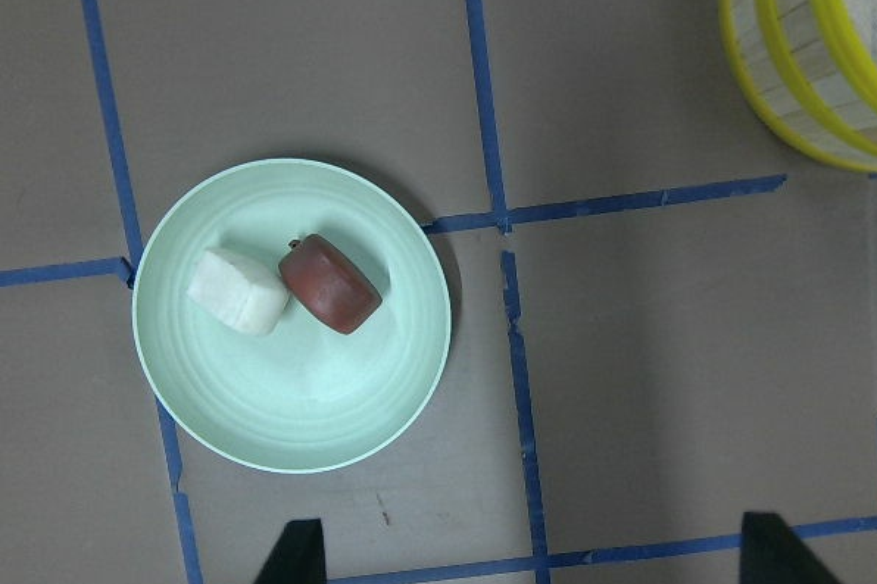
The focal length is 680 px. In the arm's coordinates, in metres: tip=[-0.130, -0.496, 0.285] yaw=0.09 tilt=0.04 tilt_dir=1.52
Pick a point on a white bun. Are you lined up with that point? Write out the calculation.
White bun: at (236, 289)
Spot straight below the gripper: (494, 342)
Gap right in the image ~ -0.154 m
Gap up in the image ~ 0.043 m
Image right, in the arm's axes = (cos(yaw), sin(yaw)) = (cos(0.09), sin(0.09)) = (0.996, 0.090)
Image up, in the arm's axes = (-sin(yaw), cos(yaw)) = (-0.090, 0.996)
Move = gap right * image right + gap up * image up = -0.154 * (0.996, 0.090) + 0.043 * (-0.090, 0.996) = (-0.157, 0.029) m
New position = tip + move = (-0.130, -0.496) + (-0.157, 0.029) = (-0.287, -0.467) m
Distance to move = sqrt((-0.157)**2 + 0.029**2) = 0.160 m
Lined up (within 0.02 m)? 0.160 >= 0.02, so no
